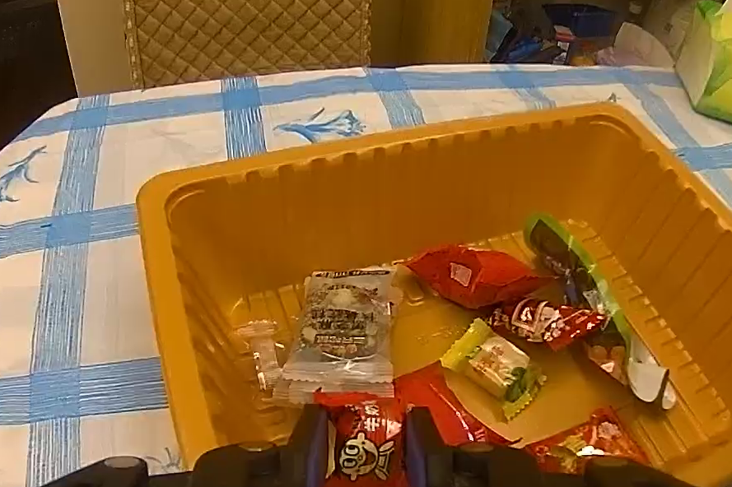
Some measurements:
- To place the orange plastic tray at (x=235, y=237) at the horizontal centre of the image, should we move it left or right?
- right
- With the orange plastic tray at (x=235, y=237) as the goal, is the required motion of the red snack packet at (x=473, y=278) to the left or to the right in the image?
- left
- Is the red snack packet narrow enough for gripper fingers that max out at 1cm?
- no
